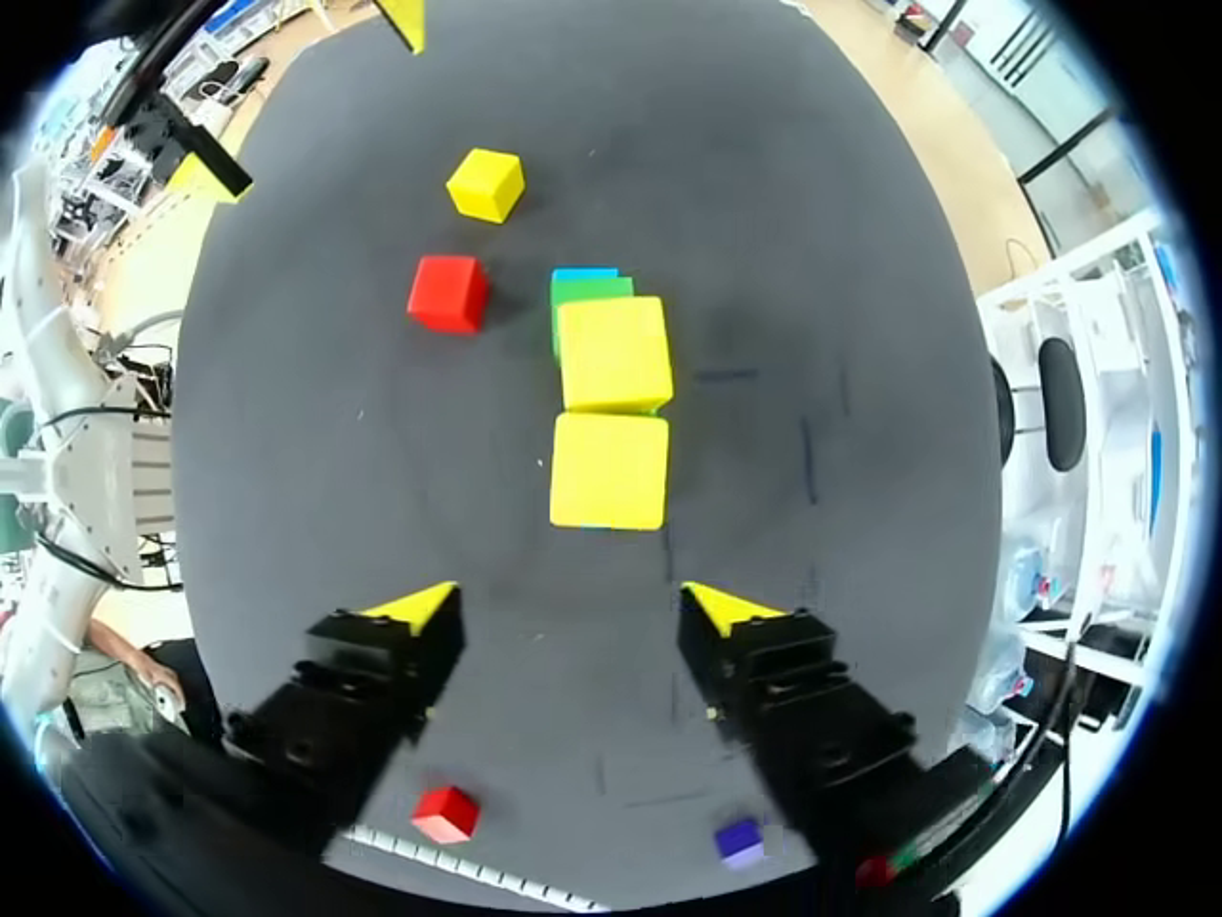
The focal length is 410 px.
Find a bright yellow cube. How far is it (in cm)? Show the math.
Position in the image: (613, 339)
Endpoints: (611, 300), (619, 412)
Size in pixels = √((619 - 611)² + (412 - 300)²) = 112 px
Real size ≈ 3.2 cm
Depth = focal length · real size / size in pixels = 410 · 3.2 / 112 = 11.7 cm
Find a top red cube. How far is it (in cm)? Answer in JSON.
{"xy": [447, 297], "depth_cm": 17.3}
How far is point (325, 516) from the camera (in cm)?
19.5
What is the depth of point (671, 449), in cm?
19.5
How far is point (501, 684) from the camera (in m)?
0.188
